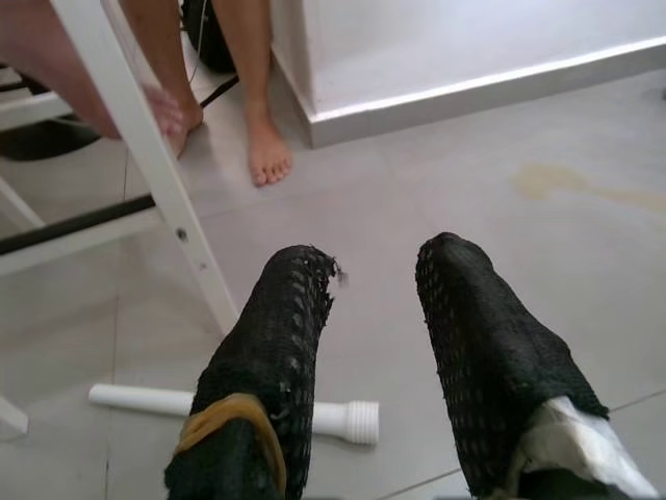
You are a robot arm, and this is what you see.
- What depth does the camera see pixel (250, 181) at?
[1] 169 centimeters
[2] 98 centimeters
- 2
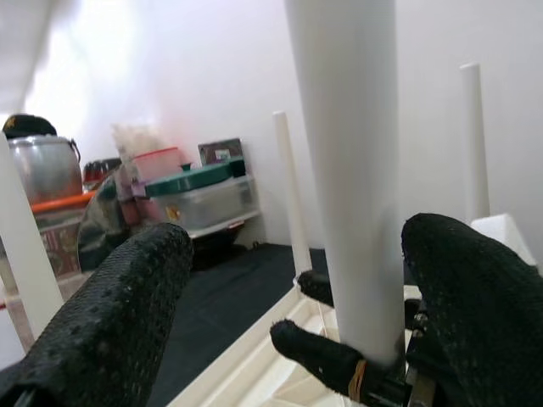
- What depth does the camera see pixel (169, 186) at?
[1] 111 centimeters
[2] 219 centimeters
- 1
